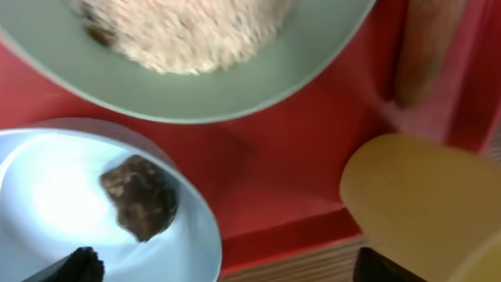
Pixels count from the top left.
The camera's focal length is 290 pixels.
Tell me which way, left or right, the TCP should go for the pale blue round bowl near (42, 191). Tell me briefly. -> From what I can see, left.
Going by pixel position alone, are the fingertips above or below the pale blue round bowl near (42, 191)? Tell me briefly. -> In the photo, the fingertips are below the pale blue round bowl near (42, 191).
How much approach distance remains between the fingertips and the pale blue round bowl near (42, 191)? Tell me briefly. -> Roughly 1.9 inches.
